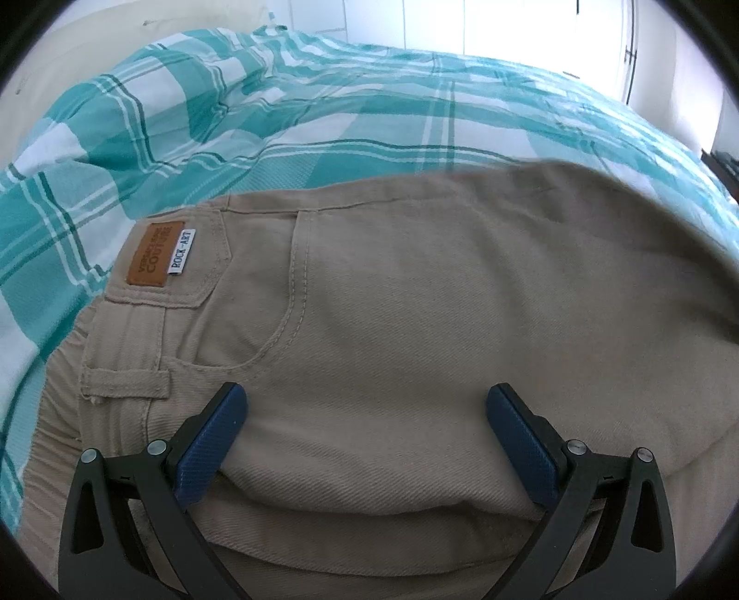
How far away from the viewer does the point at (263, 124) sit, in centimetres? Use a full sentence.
The point at (263, 124) has a depth from the camera of 30.5 centimetres.
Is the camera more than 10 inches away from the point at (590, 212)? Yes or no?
No
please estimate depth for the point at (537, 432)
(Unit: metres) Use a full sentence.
The z-distance from the camera to the point at (537, 432) is 0.070 metres.
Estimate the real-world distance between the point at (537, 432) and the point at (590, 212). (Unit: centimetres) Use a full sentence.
The real-world distance between the point at (537, 432) and the point at (590, 212) is approximately 16.0 centimetres.
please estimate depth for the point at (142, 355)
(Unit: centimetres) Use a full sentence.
The point at (142, 355) is at a depth of 10.1 centimetres.
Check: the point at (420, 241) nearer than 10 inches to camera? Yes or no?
Yes
